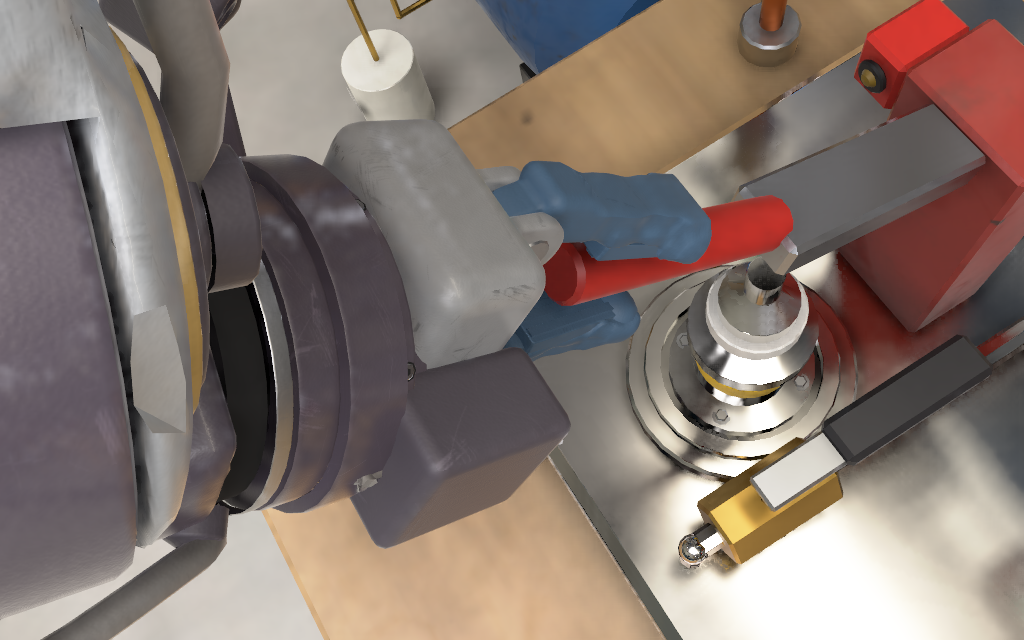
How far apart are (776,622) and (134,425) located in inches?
15.53

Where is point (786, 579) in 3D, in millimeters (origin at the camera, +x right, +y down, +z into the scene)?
(125, 118, 420)

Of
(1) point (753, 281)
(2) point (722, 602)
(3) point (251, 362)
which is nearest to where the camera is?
(3) point (251, 362)

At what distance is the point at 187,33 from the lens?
0.079m

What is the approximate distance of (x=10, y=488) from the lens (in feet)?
0.209

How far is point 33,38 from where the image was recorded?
2.20 inches

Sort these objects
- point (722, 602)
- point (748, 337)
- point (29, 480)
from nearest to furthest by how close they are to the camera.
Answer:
1. point (29, 480)
2. point (748, 337)
3. point (722, 602)

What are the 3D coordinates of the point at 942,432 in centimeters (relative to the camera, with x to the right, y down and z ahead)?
(20.2, 5.3, 43.3)

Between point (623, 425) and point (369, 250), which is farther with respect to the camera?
point (623, 425)

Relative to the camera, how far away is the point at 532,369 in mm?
186

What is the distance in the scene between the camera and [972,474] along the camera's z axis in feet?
1.394

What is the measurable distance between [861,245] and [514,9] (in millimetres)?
739

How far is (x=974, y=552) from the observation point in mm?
413

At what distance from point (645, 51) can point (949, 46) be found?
0.263 metres

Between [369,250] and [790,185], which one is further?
[790,185]

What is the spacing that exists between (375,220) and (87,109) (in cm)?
10.8

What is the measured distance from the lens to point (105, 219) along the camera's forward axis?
2.56 inches

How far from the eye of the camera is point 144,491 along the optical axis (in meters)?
0.076

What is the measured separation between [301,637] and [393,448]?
4.169 ft

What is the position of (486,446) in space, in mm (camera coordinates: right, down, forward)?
(-5, 23, 168)

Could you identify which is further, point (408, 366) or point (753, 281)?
point (753, 281)

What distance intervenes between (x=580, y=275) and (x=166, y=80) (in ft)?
0.517

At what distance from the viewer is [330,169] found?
0.179 metres
